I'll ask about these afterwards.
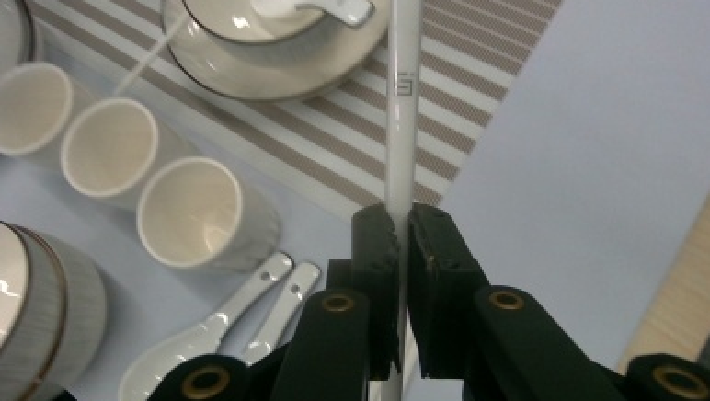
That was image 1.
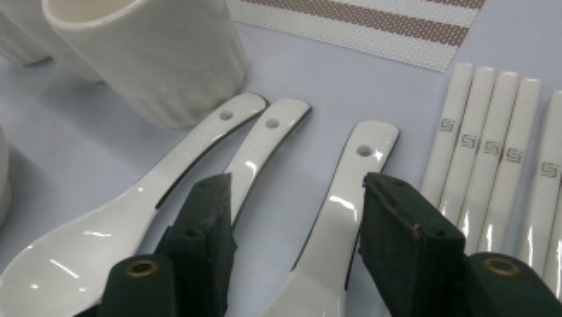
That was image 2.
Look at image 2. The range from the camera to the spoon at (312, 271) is 5 inches.
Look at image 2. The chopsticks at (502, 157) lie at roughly 5 inches from the camera.
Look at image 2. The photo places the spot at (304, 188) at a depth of 6 inches.
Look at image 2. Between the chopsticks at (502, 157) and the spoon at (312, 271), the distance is 3 inches.
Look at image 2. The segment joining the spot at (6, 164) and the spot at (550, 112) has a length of 9 inches.
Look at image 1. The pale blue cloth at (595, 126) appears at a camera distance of 10 inches.
